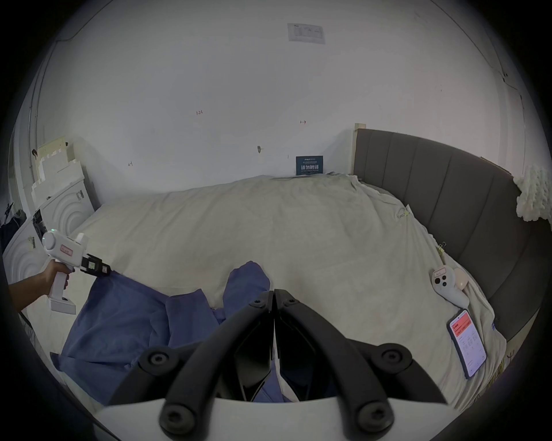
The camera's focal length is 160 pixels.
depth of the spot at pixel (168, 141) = 82.9 cm
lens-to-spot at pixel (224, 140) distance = 88.3 cm
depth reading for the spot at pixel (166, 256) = 40.9 cm
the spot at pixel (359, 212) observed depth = 52.4 cm
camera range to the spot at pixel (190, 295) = 29.0 cm
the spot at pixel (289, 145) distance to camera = 93.7 cm
